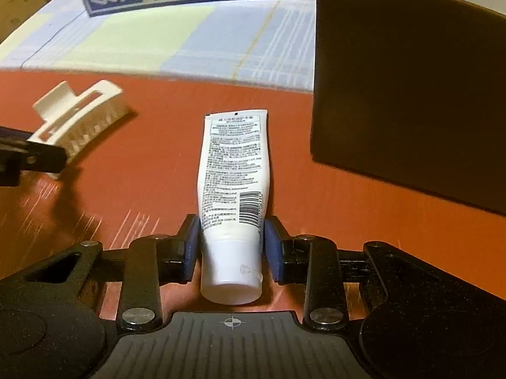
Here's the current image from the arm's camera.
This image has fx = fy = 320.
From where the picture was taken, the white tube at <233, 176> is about 16.2cm away.
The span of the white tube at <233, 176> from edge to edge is 3.1cm.
